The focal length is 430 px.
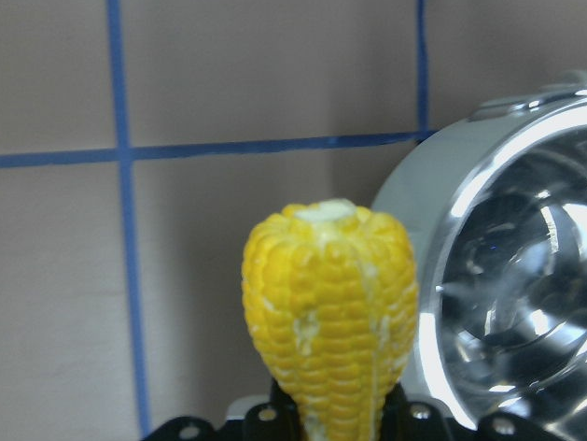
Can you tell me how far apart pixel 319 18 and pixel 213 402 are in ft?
1.119

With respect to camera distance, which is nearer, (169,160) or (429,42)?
(169,160)

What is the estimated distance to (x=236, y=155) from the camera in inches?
14.26

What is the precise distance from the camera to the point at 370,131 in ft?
1.243

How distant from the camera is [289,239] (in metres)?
0.118

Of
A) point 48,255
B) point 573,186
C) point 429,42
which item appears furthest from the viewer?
point 429,42

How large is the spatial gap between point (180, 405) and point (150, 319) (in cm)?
7.9

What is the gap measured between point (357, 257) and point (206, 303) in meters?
0.280

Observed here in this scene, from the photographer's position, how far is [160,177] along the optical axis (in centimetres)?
35.4

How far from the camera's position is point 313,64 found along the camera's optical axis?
37.3cm

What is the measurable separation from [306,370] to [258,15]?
0.323m

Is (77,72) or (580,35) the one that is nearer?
(77,72)

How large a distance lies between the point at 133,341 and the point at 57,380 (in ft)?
0.224

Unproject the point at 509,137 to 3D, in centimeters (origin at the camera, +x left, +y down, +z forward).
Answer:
(-11.9, -4.6, 23.8)

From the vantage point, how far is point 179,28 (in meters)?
0.351

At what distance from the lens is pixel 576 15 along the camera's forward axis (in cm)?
40.1

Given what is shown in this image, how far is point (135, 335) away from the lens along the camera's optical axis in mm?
363

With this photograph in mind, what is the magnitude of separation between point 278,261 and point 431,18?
350 mm

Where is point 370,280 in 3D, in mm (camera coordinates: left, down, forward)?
(-20, 16, 112)

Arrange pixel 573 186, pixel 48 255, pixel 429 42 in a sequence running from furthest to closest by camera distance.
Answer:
pixel 429 42 > pixel 48 255 > pixel 573 186

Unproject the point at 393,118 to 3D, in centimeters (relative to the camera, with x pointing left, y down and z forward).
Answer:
(-8.8, -9.0, 38.2)

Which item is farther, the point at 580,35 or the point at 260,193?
the point at 580,35

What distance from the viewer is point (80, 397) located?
36.0 cm
